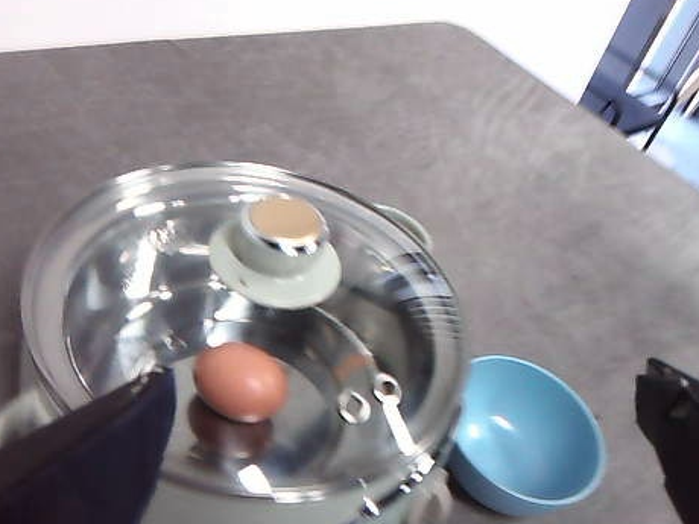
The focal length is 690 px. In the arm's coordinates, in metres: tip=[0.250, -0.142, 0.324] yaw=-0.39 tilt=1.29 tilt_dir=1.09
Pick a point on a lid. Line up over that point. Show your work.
Lid: at (126, 292)
Going straight down, the gripper lands: below the image
Offset right in the image ≈ -0.112 m
Offset up in the image ≈ 0.221 m
Image right, in the arm's axes = (cos(yaw), sin(yaw)) = (cos(-0.39), sin(-0.39)) = (0.925, -0.380)
Image up, in the arm's axes = (-sin(yaw), cos(yaw)) = (0.380, 0.925)
Move = offset right × image right + offset up × image up = -0.112 × (0.925, -0.380) + 0.221 × (0.380, 0.925) = (-0.020, 0.247) m
Goal = tip + move = (0.250, -0.142) + (-0.020, 0.247) = (0.230, 0.105) m
Length of the move = √((-0.020)² + 0.247²) = 0.248 m
Lined up already (within 0.02 m)? 0.248 ≥ 0.02, so no
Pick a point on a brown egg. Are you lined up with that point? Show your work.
Brown egg: at (239, 378)
Going straight down, the gripper lands: below the image
Offset right in the image ≈ -0.038 m
Offset up in the image ≈ 0.188 m
Image right, in the arm's axes = (cos(yaw), sin(yaw)) = (cos(-0.39), sin(-0.39)) = (0.925, -0.380)
Image up, in the arm's axes = (-sin(yaw), cos(yaw)) = (0.380, 0.925)
Move = offset right × image right + offset up × image up = -0.038 × (0.925, -0.380) + 0.188 × (0.380, 0.925) = (0.036, 0.188) m
Goal = tip + move = (0.250, -0.142) + (0.036, 0.188) = (0.286, 0.046) m
Length of the move = √(0.036² + 0.188²) = 0.191 m
Lined up (within 0.02 m)? 0.191 ≥ 0.02, so no
